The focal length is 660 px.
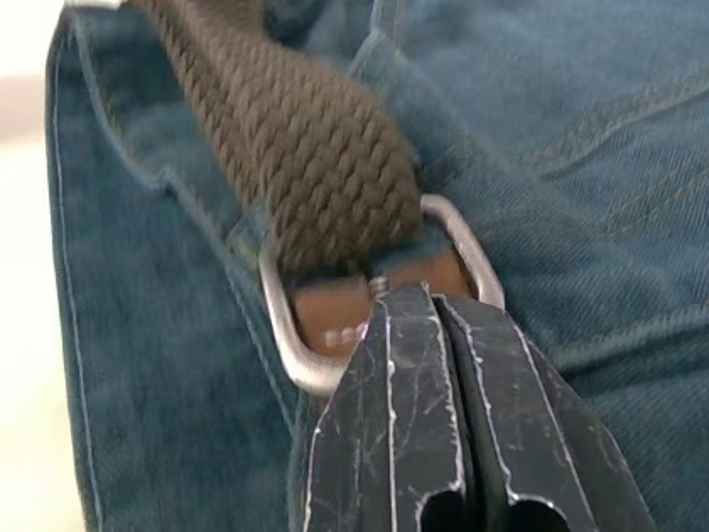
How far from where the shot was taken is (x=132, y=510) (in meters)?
0.12

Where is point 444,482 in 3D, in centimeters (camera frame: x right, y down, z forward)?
(0.8, 1.9, 5.8)

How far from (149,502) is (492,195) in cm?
9.7

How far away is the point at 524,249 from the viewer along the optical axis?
139 mm

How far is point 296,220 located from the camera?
0.379ft

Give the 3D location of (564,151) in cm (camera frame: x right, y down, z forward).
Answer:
(5.8, -3.1, 17.9)

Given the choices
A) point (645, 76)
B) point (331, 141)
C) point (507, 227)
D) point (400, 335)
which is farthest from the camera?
point (645, 76)

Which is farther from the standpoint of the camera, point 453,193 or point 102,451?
point 453,193

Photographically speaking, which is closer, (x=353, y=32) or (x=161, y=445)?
(x=161, y=445)

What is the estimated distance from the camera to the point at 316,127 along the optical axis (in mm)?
116

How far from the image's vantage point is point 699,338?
11.8 cm

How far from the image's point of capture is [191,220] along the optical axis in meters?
0.17

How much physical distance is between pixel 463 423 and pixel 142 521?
0.244 feet

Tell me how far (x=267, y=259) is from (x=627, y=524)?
0.08 meters

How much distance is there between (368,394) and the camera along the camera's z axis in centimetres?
6.9

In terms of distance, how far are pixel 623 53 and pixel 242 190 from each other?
150mm

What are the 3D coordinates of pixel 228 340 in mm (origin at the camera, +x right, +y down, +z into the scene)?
(-26, 15, 139)

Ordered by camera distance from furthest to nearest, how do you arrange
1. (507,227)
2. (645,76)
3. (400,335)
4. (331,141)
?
(645,76) → (507,227) → (331,141) → (400,335)

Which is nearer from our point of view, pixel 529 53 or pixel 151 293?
pixel 151 293

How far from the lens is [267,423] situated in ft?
0.41

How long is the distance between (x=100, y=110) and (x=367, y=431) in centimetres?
16.9

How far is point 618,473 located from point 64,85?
7.96 inches

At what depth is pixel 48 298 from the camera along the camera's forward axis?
176 millimetres
